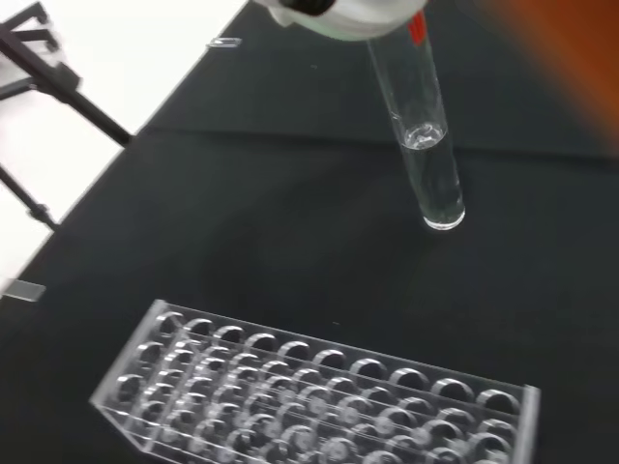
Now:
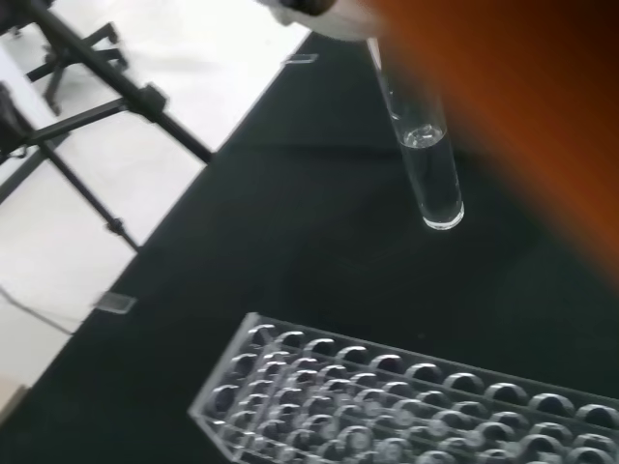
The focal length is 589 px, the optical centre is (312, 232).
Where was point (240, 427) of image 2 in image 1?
[146, 418]
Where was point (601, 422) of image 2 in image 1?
[501, 408]
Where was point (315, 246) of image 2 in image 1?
[234, 234]
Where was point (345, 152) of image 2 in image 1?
[268, 139]
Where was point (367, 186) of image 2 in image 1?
[288, 173]
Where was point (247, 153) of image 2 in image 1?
[168, 137]
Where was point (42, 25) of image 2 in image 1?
out of view
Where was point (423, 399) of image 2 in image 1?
[333, 386]
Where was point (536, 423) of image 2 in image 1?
[440, 409]
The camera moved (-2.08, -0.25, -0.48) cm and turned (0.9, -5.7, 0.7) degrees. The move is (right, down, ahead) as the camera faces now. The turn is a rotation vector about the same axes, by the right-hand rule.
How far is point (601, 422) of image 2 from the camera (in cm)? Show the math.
Same point in image 1: (501, 408)
Lens distortion: small
Without the rotation = (501, 408) rotated by (-0.9, 5.7, -0.7) degrees = (571, 422)
Parallax in x = 571 − 601 = -30 px
Pixels from centre = 571 − 312 = 259 px
Depth = (focal length × move right − pixels from centre × move ahead) ÷ parallax = (589 × (-2.08) − 259 × (-0.48)) ÷ (-30) = (-1225.12 − (-124.32)) ÷ (-30) = -1100.8 ÷ (-30) = 36.7 cm
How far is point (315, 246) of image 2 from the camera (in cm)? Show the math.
Same point in image 1: (234, 234)
Lens distortion: small
Without the rotation = (234, 234) rotated by (-0.9, 5.7, -0.7) degrees = (293, 244)
Parallax in x = 293 − 315 = -22 px
Pixels from centre = 293 − 312 = -19 px
Depth = (focal length × move right − pixels from centre × move ahead) ÷ parallax = (589 × (-2.08) − (-19) × (-0.48)) ÷ (-22) = (-1225.12 − 9.12) ÷ (-22) = -1234.24 ÷ (-22) = 56.1 cm
